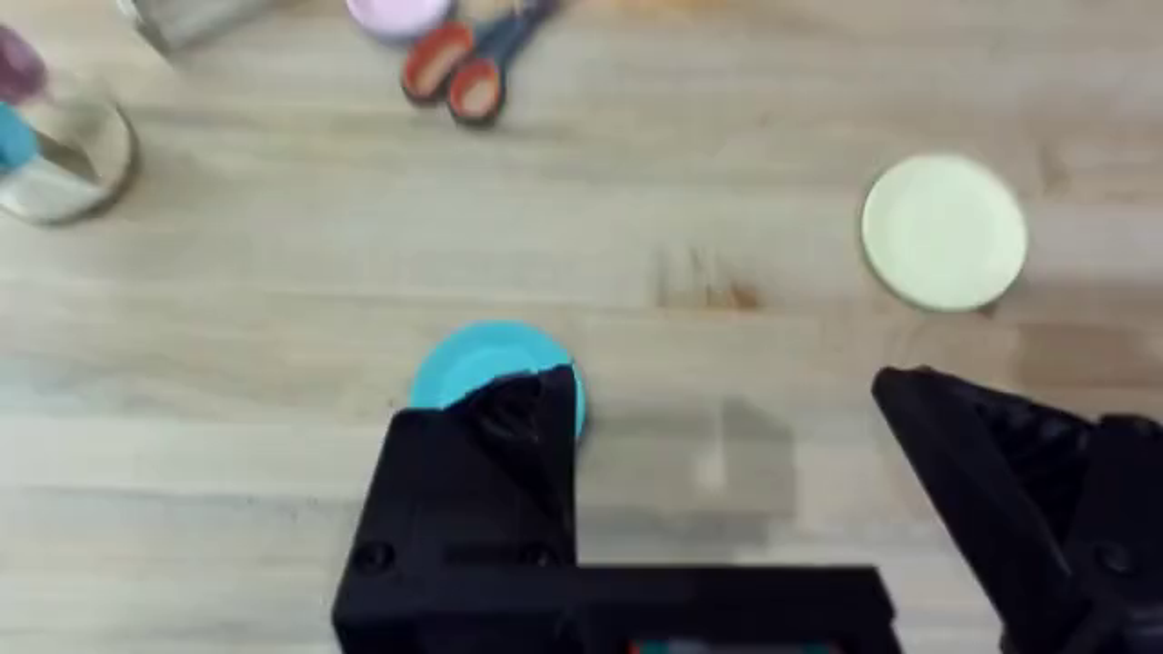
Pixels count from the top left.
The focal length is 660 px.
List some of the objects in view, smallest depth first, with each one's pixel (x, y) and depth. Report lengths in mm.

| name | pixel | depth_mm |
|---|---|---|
| blue round lid | [473, 356] | 445 |
| pale green round lid | [942, 231] | 468 |
| scissors with orange handles | [462, 64] | 485 |

